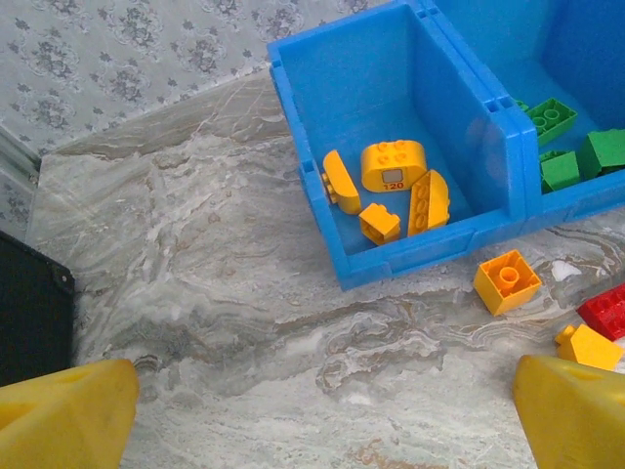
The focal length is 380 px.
Prompt: Hand placement for shoving the long red lego seen at (602, 312) away from the gripper: left or right side of it, from the camera's view?
Response: left

Prompt: Which way in the image would the orange-yellow lego seen at (506, 282) need to slide to cover the long red lego seen at (602, 312), right or left?
Response: right

